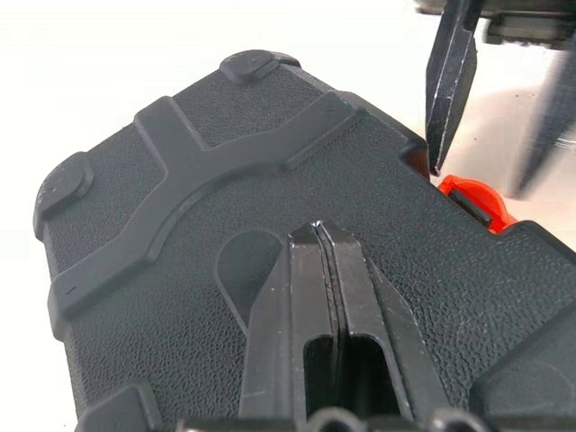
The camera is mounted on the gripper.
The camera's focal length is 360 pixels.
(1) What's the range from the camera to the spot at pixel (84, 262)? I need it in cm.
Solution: 12.8 centimetres
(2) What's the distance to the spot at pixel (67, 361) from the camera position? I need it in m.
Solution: 0.114 metres
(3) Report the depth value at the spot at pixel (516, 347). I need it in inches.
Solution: 3.3 inches
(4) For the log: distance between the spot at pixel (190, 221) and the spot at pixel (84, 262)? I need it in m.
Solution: 0.042 metres
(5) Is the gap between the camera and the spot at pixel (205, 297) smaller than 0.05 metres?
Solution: no
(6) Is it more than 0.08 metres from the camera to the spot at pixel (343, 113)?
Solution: yes
